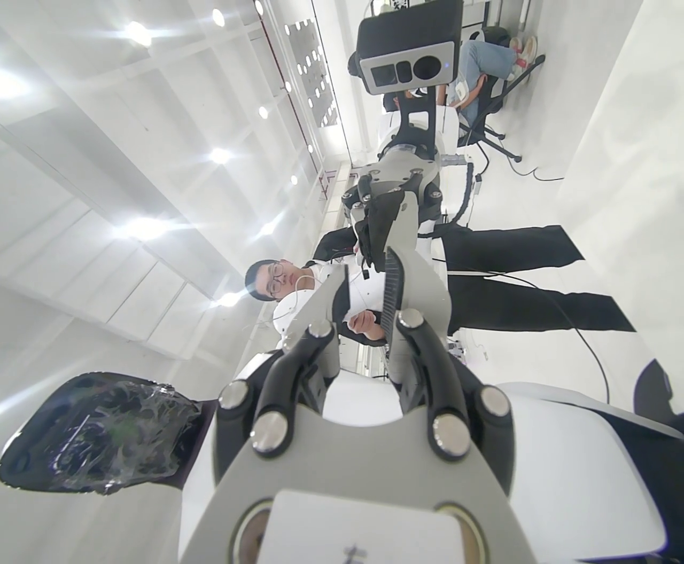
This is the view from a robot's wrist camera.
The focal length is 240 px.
measured depth of the spot at <538, 62>	1.7 m.
sensor-to-spot at <196, 14> distance	3.9 m.
the spot at <264, 181> distance from viewpoint	5.0 m.
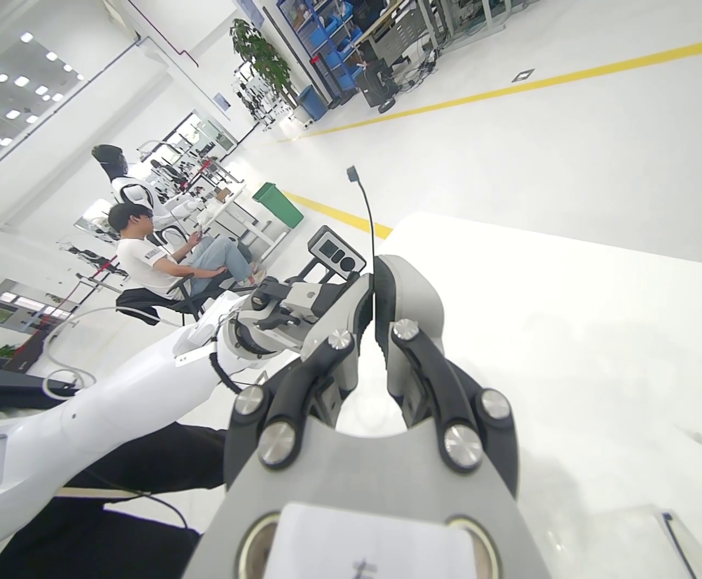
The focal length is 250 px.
measured depth of the spot at <477, 181>	1.6 m.
sensor-to-spot at <639, 523> distance	0.2 m.
the spot at <410, 211> distance from viewpoint	1.8 m.
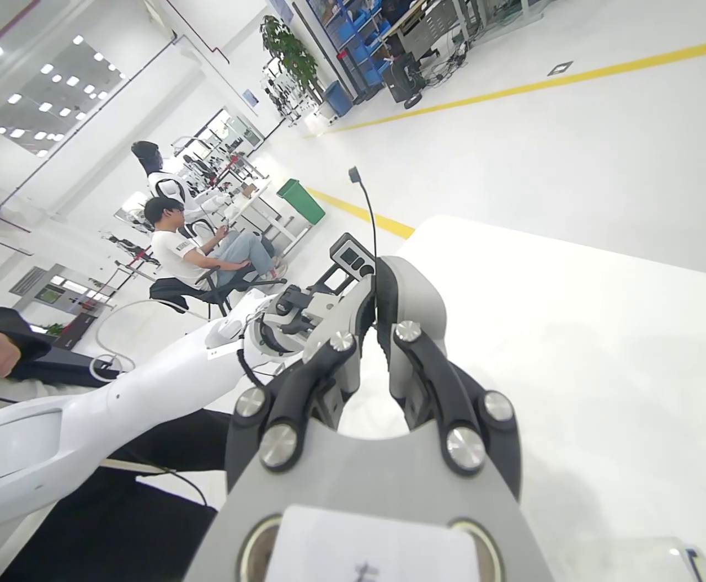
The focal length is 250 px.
measured depth of the spot at <190, 116>	5.0 m.
sensor-to-spot at <251, 113> distance	5.4 m.
the spot at <84, 156> distance from viewpoint	4.3 m.
